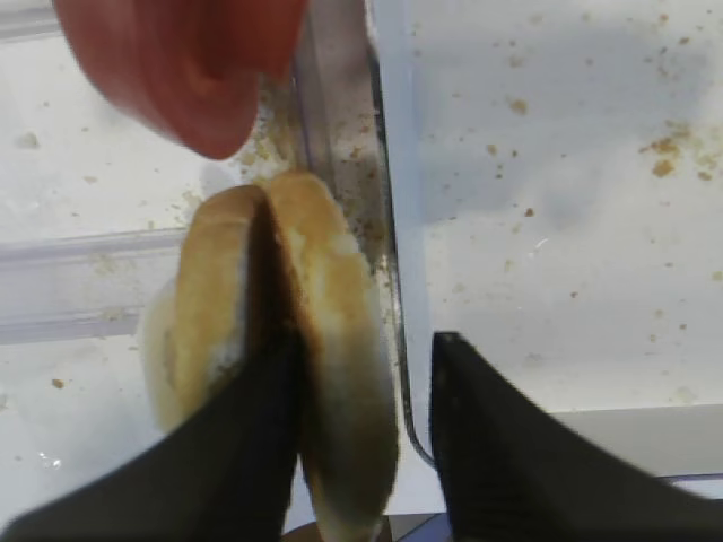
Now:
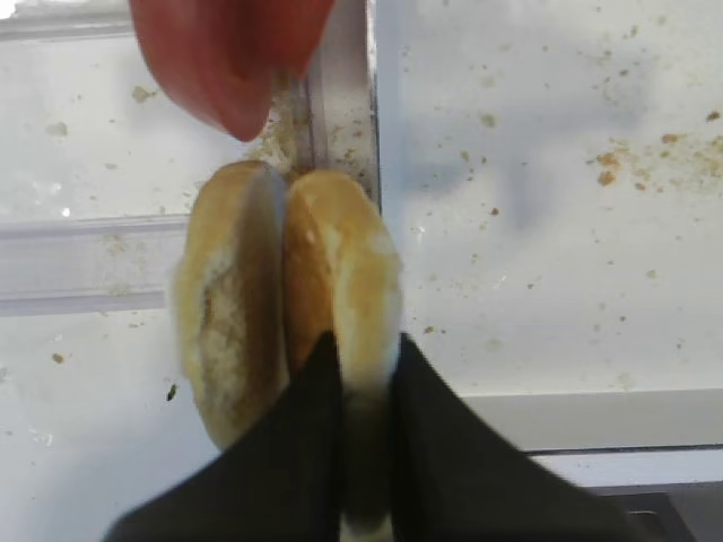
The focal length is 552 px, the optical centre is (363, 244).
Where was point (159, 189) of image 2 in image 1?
[145, 202]
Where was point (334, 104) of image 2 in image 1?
[336, 97]
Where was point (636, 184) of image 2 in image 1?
[700, 174]
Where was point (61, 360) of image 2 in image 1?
[61, 386]
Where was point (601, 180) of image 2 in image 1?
[657, 170]
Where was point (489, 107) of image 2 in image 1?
[519, 92]
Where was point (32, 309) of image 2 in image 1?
[24, 335]
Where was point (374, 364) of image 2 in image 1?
moved
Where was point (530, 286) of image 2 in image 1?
[573, 294]
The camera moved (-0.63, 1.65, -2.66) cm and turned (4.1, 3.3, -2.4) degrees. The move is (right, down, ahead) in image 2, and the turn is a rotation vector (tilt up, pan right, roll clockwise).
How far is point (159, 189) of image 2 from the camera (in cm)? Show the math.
Same point in image 1: (145, 202)
Lens distortion: small
With the camera's turn undone = (145, 202) rotated by (-4.1, -3.3, 2.4) degrees = (109, 231)
Parallax in x = 109 - 159 = -50 px
Pixels from centre = 109 - 363 = -254 px
Depth = (focal length · move right - pixels from centre · move ahead) / parallax = (552 · (-0.63) - (-254) · (-2.66)) / (-50) = (-347.76 - 675.64) / (-50) = -1023.4 / (-50) = 20.5 cm
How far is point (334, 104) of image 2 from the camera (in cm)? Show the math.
Same point in image 1: (336, 97)
Lens distortion: small
With the camera's turn undone = (336, 97) rotated by (-4.1, -3.3, 2.4) degrees = (310, 136)
Parallax in y = 136 - 104 = 32 px
Pixels from centre = 136 - 244 = -108 px
Depth = (focal length · move down - pixels from centre · move ahead) / parallax = (552 · 1.65 - (-108) · (-2.66)) / 32 = (910.8 - 287.28) / 32 = 623.52 / 32 = 19.5 cm
